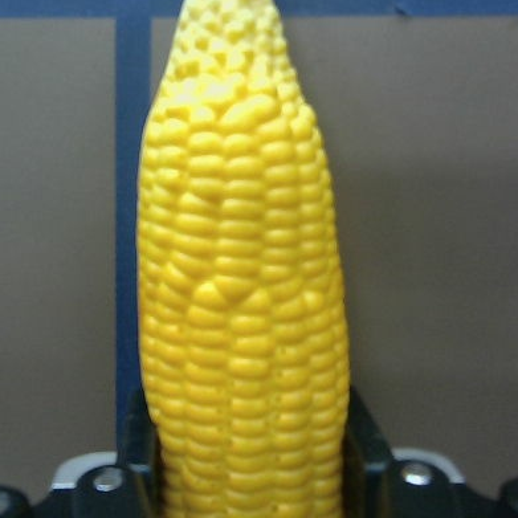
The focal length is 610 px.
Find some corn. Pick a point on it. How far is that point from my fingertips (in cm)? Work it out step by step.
Where the fingertips would meet: pixel (241, 422), depth ≈ 16.0 cm
Corn: pixel (245, 362), depth ≈ 11.3 cm
Ahead = object depth − fingertip depth = 11.3 − 16.0 = -4.7 cm
Right of the fingertips ≈ -0.3 cm
Down from the fingertips ≈ -2.8 cm
Straight-line distance = √(ahead² + right² + down²) = √((-4.7)² + (-0.3)² + (-2.8)²) = 5.5 cm
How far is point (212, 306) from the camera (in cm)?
11.2
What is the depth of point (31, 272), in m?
0.193
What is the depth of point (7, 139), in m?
0.189
